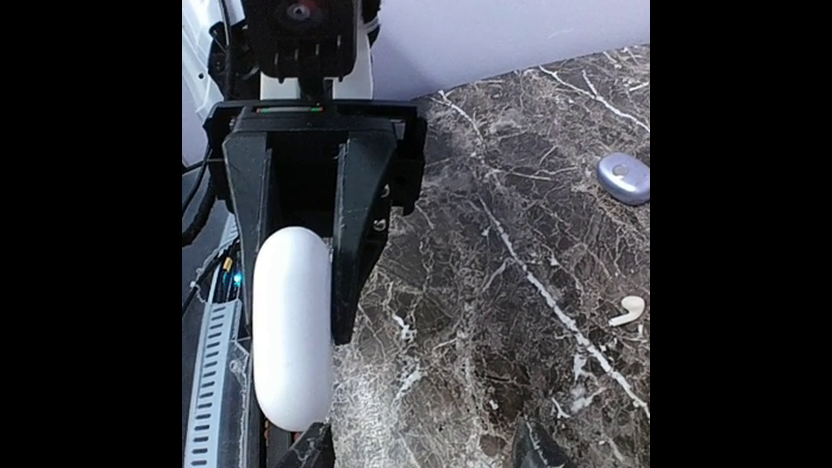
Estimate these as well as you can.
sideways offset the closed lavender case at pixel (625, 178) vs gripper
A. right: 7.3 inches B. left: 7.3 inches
A.
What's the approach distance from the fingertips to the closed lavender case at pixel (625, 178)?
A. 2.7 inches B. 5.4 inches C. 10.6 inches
C.
